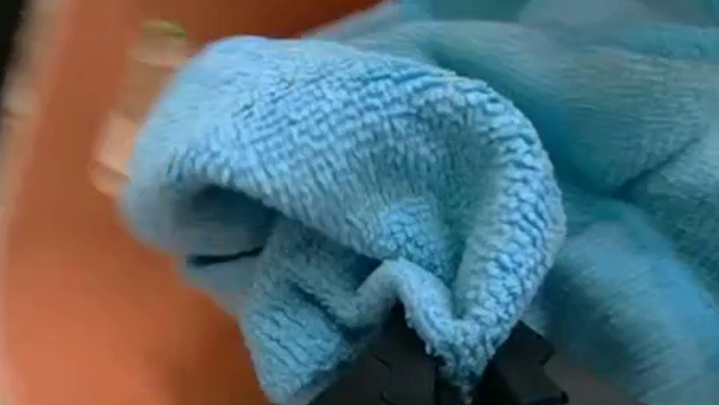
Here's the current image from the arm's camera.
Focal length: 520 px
(1) Please compute the straight-line distance between pixel [130, 325] and the blue towel at [450, 349]. (Unit: meters)
Solution: 0.15 m
(2) What's the depth to the blue towel at [450, 349] in meters?
Solution: 0.08 m
(3) Depth of pixel [176, 34] minus depth of pixel [186, 208] in meters?
Solution: 0.07 m
(4) Which has the larger depth value, pixel [519, 7] or pixel [114, 74]?
Solution: Pixel [114, 74]
(5) Give me the range from the camera to pixel [42, 308]. (Unit: meters)
Solution: 0.17 m
(6) distance camera pixel [130, 325]
(Unit: meters)
Solution: 0.19 m
